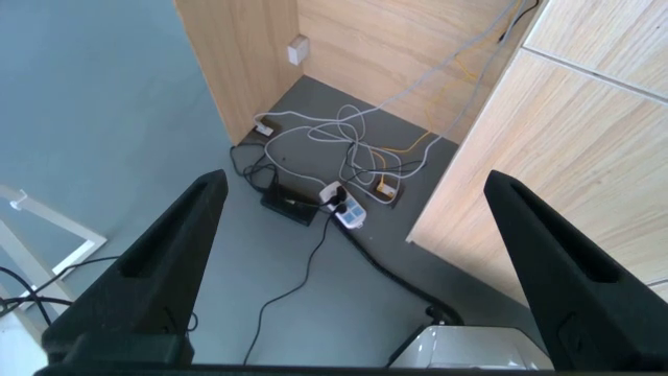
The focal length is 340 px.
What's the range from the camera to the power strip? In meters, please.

1.085m

